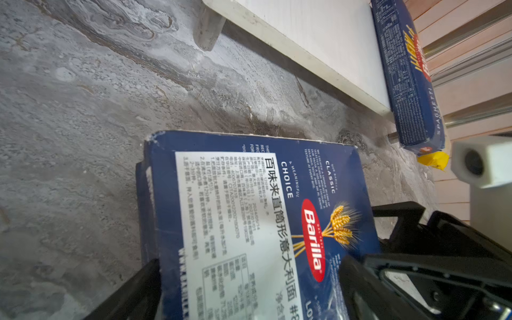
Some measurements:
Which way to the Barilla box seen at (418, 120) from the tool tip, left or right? right
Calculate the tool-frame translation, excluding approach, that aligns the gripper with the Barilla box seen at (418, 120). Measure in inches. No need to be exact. 9 inches right, 1 inch up
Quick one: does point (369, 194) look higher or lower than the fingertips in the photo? higher
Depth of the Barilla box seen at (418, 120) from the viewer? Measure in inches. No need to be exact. 10 inches
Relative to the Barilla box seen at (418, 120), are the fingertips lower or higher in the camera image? lower
